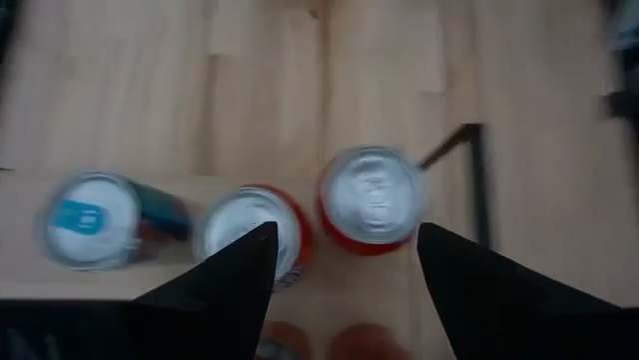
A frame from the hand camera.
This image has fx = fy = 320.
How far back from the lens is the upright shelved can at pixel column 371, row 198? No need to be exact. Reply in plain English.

About 0.17 m.

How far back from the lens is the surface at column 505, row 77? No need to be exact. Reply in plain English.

About 0.37 m.

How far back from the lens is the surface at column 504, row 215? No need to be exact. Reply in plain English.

About 0.33 m.

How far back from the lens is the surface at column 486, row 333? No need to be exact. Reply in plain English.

About 0.07 m.

